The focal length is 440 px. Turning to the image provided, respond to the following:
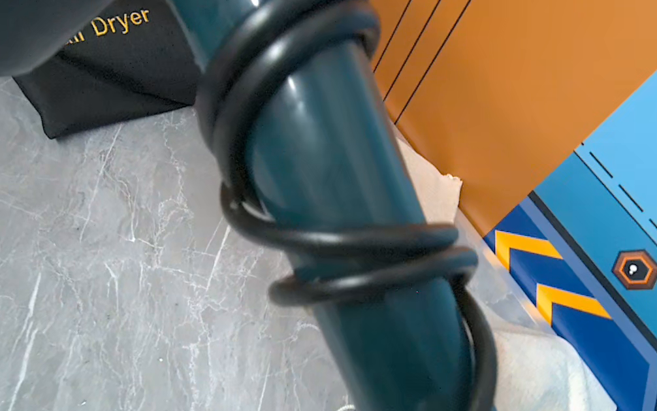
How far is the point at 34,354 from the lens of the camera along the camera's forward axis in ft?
0.993

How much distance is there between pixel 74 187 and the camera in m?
0.388

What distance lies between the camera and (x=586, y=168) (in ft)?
1.522

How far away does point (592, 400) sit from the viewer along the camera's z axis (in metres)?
0.380

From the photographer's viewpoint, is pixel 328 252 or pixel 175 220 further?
pixel 175 220

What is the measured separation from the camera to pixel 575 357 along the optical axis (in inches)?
15.10

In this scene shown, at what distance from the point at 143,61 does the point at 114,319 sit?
0.220 metres

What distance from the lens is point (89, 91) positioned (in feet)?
1.398

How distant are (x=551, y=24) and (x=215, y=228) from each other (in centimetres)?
39.5

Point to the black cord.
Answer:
(370, 276)

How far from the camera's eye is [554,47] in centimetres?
46.5

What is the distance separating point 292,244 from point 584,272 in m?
0.513

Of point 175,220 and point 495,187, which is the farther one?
point 495,187

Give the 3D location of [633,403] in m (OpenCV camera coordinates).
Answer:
(0.367, 0.221, 0.472)

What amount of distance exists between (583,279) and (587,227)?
0.060 m

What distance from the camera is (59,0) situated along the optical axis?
0.331 feet

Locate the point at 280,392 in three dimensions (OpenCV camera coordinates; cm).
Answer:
(-3.7, 14.0, 34.3)

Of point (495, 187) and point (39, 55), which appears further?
point (495, 187)
